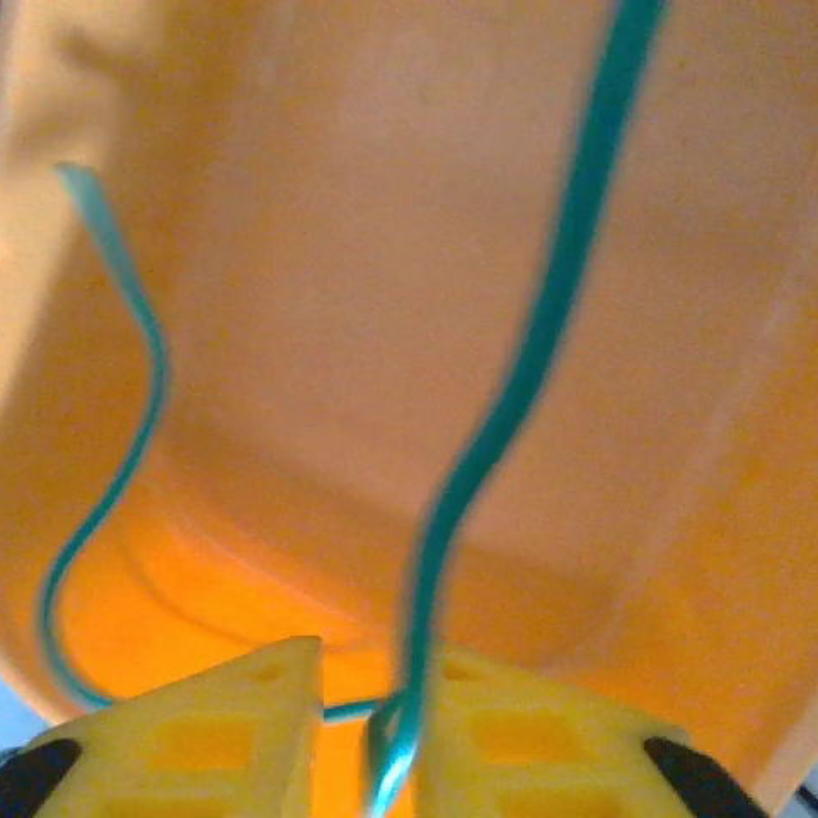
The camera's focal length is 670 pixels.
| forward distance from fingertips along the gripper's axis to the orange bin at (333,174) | 103 millimeters |
